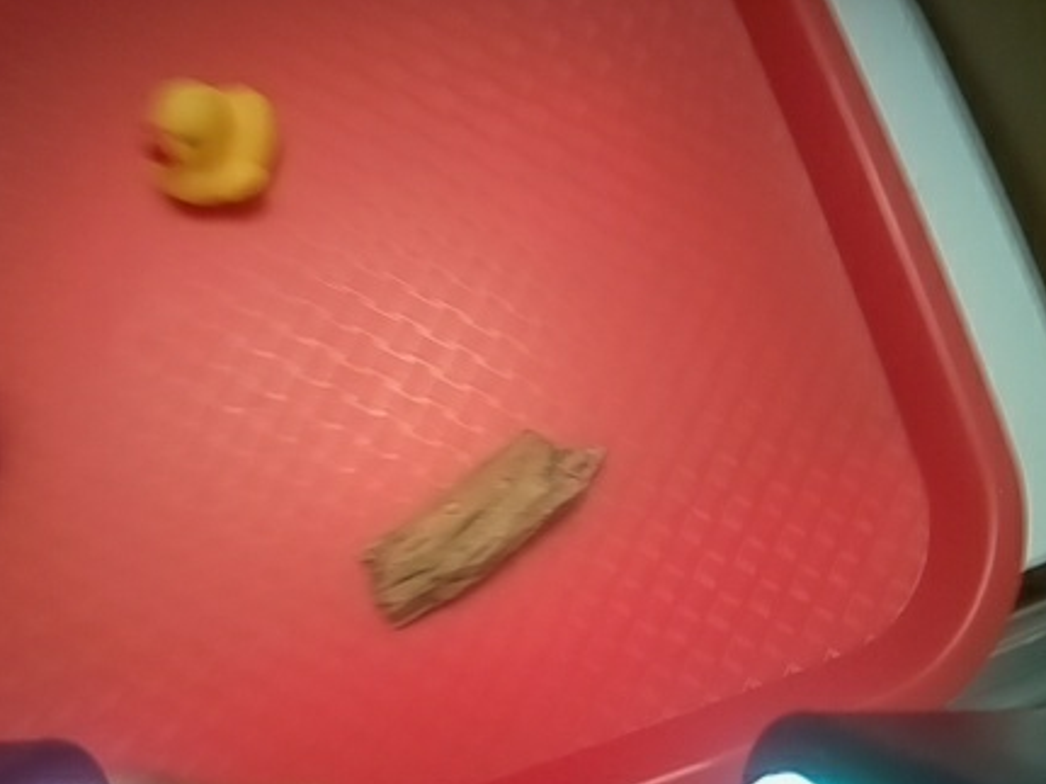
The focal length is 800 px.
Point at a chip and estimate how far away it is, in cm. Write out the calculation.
Position in the image: (481, 530)
Edge pixels: (374, 602), (582, 447)
Span in the image = √((582 - 374)² + (602 - 447)²) = 259 px
Physical span ≈ 7.0 cm
Depth = focal length × physical span / span in the image = 800 × 7.0 / 259 = 21.6 cm
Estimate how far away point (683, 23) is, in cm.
23.4
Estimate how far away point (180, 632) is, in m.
0.211
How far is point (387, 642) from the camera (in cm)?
21.2
